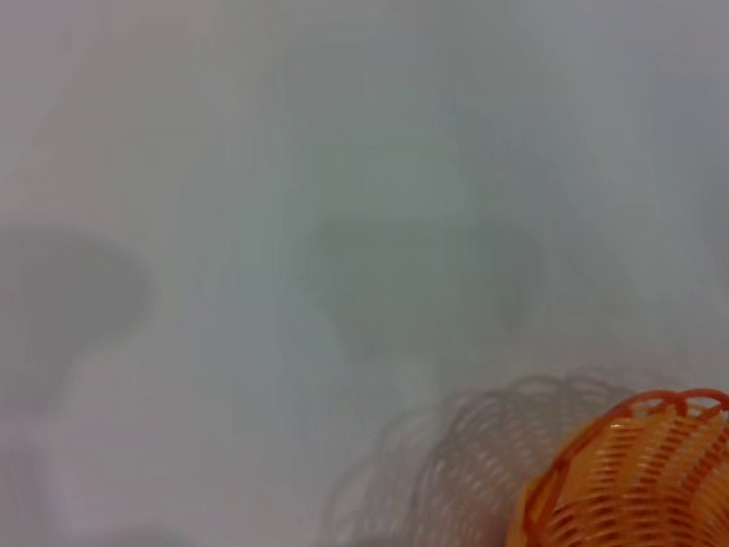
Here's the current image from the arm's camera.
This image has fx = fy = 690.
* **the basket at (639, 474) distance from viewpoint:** 24.2 cm.
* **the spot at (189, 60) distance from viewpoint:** 22.3 cm.
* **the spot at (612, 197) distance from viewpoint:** 32.9 cm.
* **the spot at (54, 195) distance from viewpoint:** 18.7 cm.
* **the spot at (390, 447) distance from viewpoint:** 22.1 cm.
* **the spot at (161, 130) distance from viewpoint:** 21.0 cm.
